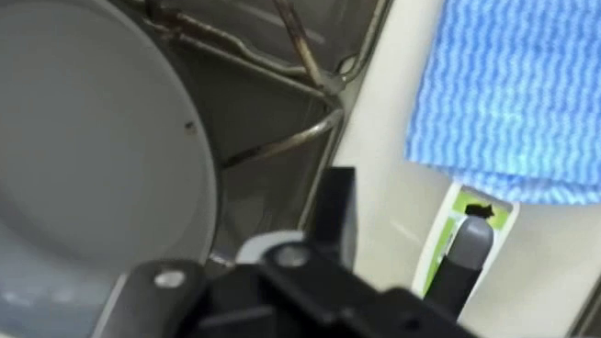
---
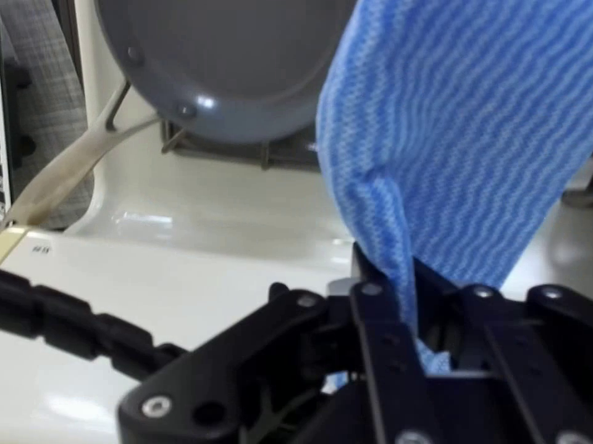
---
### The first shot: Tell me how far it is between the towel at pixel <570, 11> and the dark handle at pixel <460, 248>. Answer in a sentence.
The estimated distance from the dark handle at pixel <460, 248> to the towel at pixel <570, 11> is 0.132 m.

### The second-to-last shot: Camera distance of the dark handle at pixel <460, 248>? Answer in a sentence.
From the lens, the dark handle at pixel <460, 248> is about 0.325 m away.

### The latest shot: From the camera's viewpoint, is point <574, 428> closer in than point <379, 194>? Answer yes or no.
yes

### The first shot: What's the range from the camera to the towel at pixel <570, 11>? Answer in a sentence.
Along the camera's viewing axis, the towel at pixel <570, 11> is 0.320 m out.

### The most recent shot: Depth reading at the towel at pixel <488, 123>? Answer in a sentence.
From where the picture was taken, the towel at pixel <488, 123> is about 0.148 m away.

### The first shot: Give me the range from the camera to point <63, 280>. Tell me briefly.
The distance from the camera to point <63, 280> is 0.424 m.

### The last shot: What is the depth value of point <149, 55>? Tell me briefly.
Point <149, 55> lies at roughly 0.368 m from the camera.

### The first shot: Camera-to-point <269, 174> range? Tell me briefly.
The scene depth at point <269, 174> is 0.412 m.

